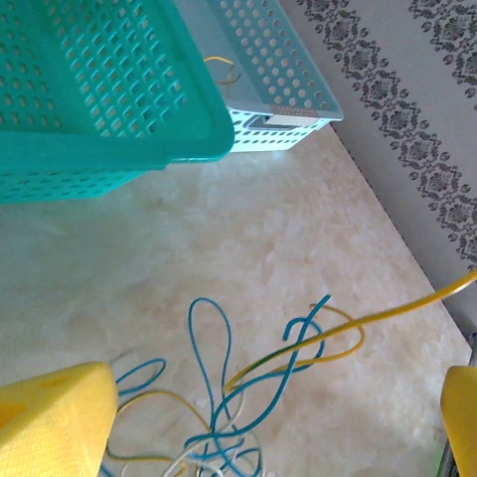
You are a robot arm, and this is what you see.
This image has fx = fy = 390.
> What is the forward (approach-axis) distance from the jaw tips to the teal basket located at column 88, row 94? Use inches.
Approx. 9.1 inches
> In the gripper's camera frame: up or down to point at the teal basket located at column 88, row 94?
Up
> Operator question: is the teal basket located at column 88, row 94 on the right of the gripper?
No
